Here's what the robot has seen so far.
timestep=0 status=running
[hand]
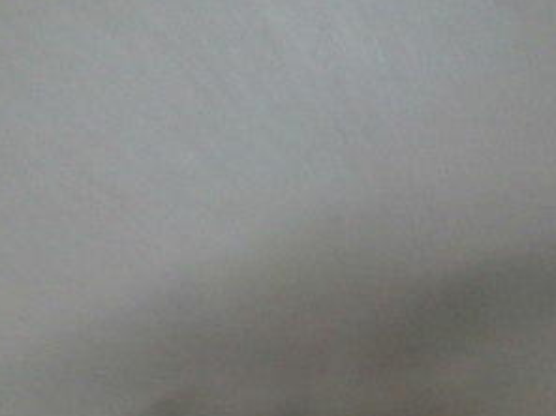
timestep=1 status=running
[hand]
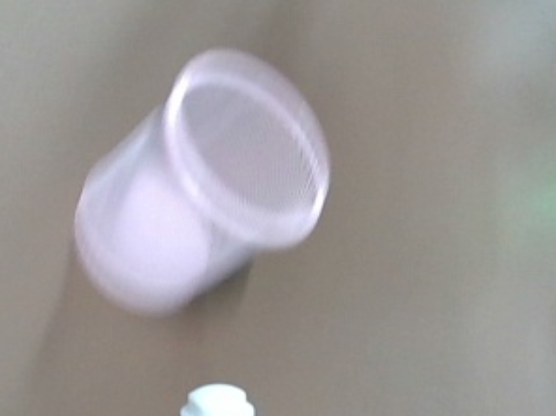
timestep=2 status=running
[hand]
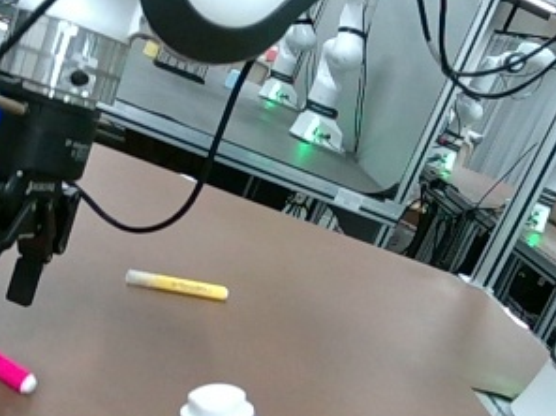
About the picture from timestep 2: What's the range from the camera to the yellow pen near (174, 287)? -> around 91.1 cm
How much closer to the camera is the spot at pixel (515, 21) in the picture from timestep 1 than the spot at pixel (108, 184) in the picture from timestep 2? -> 29.7 cm
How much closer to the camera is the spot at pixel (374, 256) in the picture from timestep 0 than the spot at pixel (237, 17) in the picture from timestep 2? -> 24.6 cm
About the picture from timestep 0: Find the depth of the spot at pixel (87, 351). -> around 22.9 cm
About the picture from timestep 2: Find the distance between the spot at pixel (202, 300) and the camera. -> around 92.7 cm
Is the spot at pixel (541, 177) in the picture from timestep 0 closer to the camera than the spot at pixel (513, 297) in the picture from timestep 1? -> yes
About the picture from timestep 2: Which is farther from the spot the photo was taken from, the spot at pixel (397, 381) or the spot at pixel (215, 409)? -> the spot at pixel (397, 381)
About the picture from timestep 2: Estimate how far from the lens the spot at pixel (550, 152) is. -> around 172.7 cm
